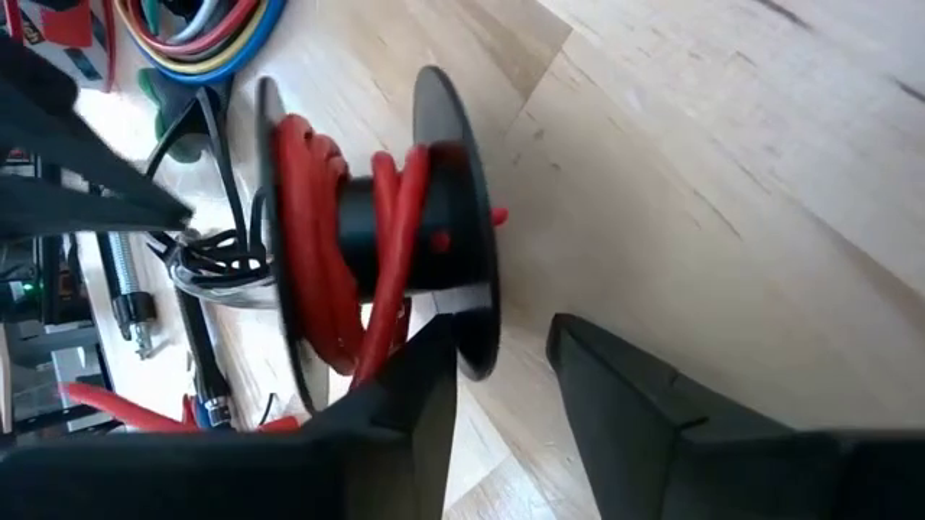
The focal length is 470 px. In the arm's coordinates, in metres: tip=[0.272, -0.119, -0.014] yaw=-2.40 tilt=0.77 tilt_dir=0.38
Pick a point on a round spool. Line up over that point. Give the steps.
Round spool: pixel (454, 267)
Where the gripper would land: (506, 336)
Error right in the picture: about 0.002 m
Error up in the picture: about 0.018 m
Picture right, in the arm's axes = (cos(yaw), sin(yaw)) = (cos(-2.40), sin(-2.40)) = (-0.737, -0.675)
Picture up, in the arm's axes = (-sin(yaw), cos(yaw)) = (0.675, -0.737)
Move = error right * picture right + error up * picture up = 0.002 * (-0.737, -0.675) + 0.018 * (0.675, -0.737) = (0.011, -0.015) m
Target = tip + move = (0.272, -0.119) + (0.011, -0.015) = (0.283, -0.134) m
Distance to move = sqrt(0.011^2 + (-0.015)^2) = 0.019 m
Lined up before the move (within 0.02 m)? 0.019 < 0.02, so yes
